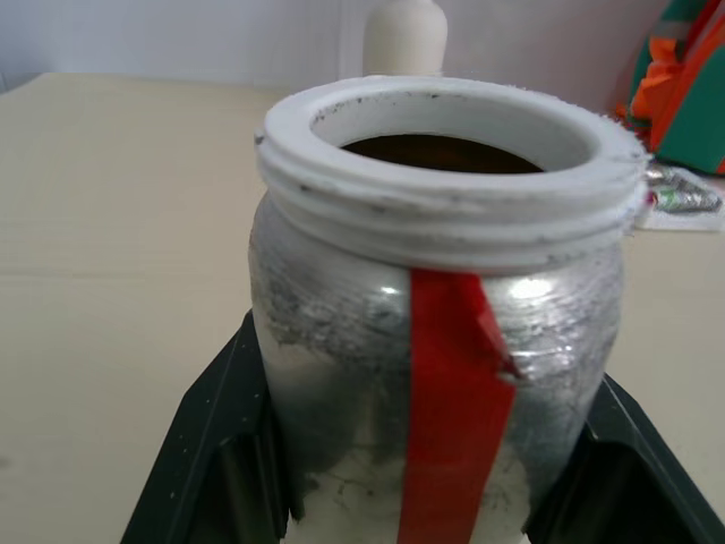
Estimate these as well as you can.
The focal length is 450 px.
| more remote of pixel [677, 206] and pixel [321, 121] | pixel [677, 206] |
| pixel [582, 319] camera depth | 2 in |
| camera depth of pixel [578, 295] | 2 in |
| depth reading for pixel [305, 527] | 3 in |
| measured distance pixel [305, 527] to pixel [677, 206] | 15 in |
